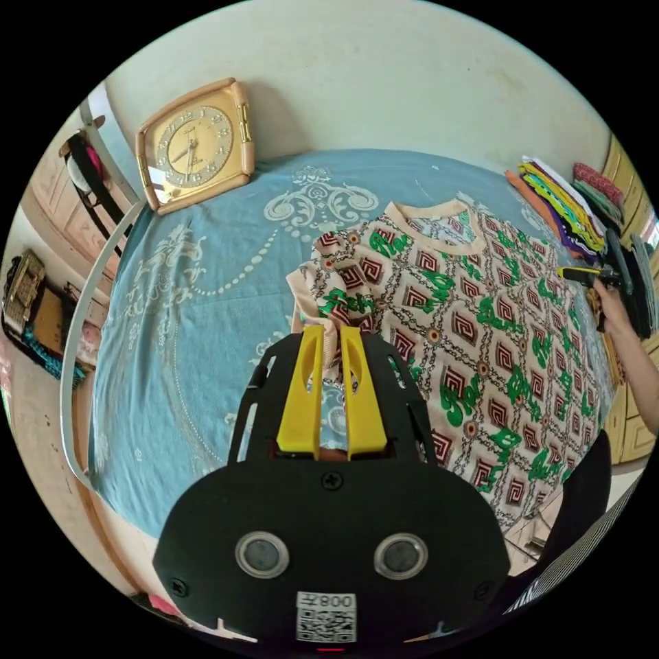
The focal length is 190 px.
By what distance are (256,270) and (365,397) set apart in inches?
11.71

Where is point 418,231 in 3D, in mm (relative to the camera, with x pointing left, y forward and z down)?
(-166, 314, -195)

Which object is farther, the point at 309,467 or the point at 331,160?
the point at 331,160

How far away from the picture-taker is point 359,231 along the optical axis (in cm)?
31.1

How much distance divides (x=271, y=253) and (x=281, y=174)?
12.71 inches

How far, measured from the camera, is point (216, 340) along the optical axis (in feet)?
0.858

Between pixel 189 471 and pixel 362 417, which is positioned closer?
pixel 362 417

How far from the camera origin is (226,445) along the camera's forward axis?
0.207 meters

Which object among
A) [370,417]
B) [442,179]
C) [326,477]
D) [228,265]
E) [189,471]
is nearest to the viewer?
[326,477]

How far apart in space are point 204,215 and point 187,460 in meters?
0.540

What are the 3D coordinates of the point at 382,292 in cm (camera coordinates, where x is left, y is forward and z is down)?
(-7.3, 26.9, -6.0)

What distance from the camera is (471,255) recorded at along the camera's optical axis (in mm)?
289

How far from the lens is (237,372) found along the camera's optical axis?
0.244 meters

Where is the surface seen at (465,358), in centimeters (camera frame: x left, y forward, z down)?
(-18.6, 22.7, 3.3)

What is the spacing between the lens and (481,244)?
30.0 cm

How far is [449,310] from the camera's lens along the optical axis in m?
0.255

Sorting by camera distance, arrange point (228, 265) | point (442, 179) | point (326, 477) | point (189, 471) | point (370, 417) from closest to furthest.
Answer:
point (326, 477) → point (370, 417) → point (189, 471) → point (228, 265) → point (442, 179)

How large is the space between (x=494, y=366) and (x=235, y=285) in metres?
0.425

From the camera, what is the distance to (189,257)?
331 mm

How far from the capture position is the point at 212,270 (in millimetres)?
311

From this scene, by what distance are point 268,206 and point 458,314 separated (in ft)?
1.434

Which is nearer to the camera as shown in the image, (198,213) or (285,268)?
(285,268)

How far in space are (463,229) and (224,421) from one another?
550 millimetres
